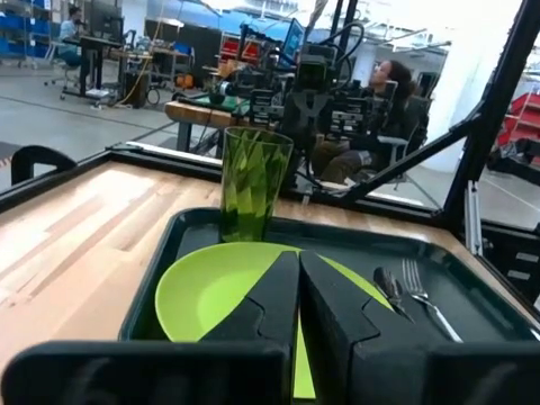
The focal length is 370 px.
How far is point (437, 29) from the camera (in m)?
4.57
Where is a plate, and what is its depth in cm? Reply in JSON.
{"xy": [206, 282], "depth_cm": 38.2}
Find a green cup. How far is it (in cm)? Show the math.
Pixel: (257, 150)
Opposite edges: (222, 183), (279, 187)
Size in the image = sqrt((279 - 222)^2 + (187 - 183)^2) = 57 px
Actual size: about 7.3 cm
Distance = focal length * actual size / size in the image = 370 * 7.3 / 57 = 47.4 cm
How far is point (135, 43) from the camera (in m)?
5.11
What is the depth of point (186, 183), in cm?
71.6
